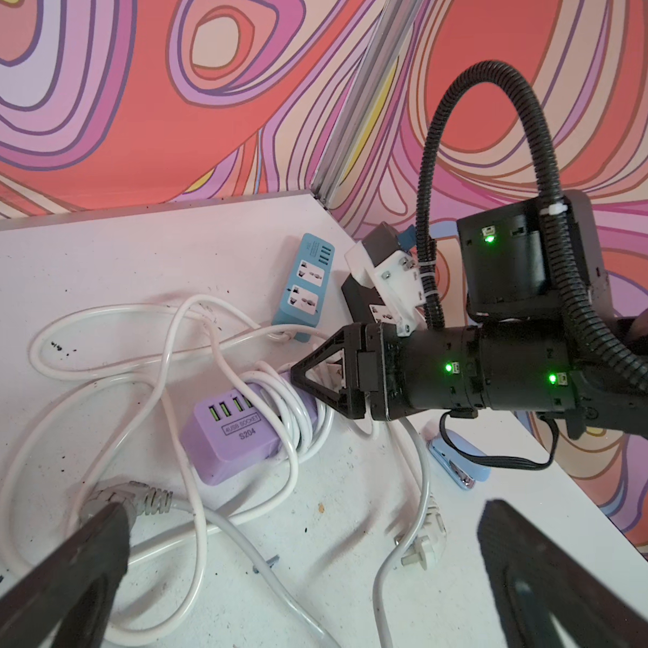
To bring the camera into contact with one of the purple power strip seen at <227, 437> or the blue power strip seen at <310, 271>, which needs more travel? the blue power strip
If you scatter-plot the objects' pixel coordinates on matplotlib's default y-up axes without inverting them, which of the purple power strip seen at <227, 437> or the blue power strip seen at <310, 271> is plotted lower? the blue power strip
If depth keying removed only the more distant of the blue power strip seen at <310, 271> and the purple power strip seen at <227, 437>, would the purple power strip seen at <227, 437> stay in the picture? yes
